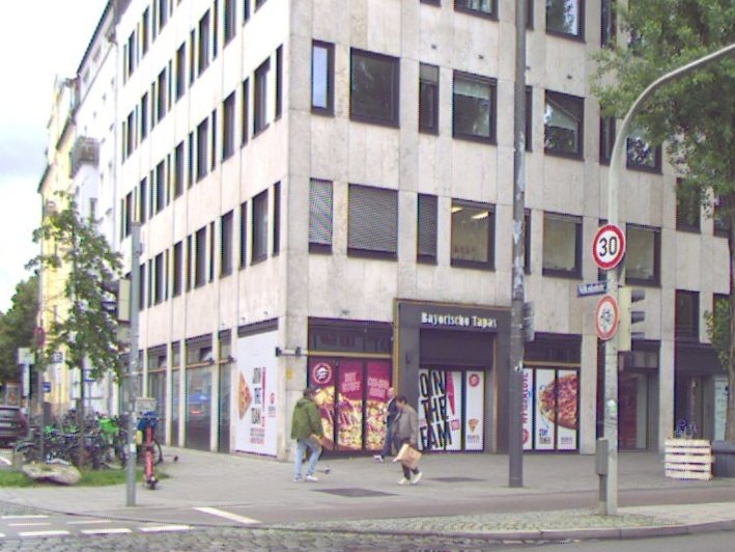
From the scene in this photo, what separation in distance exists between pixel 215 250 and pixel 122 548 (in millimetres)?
21122

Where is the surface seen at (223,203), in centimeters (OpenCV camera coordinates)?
(-419, -198, 3045)

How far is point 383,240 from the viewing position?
26.6m

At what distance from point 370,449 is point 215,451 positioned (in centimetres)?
410

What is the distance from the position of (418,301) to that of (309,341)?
3.20 metres

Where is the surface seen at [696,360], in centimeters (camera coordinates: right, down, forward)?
(1036, 254, 3173)

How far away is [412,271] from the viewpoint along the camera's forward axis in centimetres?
2693

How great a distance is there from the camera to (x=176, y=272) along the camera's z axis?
35.2m

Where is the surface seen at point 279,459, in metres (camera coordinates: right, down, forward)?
(-2.02, 4.05, 23.37)

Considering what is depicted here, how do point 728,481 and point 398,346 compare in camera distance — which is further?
point 398,346

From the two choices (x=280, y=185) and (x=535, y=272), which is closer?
(x=280, y=185)

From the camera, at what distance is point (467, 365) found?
91.7 ft

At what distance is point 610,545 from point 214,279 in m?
21.3

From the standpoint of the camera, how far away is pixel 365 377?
26067mm

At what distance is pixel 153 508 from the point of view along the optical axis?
43.0 ft

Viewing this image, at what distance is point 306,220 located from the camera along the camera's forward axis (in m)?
25.7

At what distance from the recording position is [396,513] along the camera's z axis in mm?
12661

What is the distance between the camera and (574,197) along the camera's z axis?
2974 cm

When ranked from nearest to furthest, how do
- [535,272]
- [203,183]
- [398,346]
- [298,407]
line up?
[298,407]
[398,346]
[535,272]
[203,183]

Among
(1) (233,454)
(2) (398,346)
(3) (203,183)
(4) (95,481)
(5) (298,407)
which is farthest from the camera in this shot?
(3) (203,183)

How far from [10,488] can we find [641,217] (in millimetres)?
20982

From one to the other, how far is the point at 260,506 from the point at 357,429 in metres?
12.5

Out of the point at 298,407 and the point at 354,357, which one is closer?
the point at 298,407
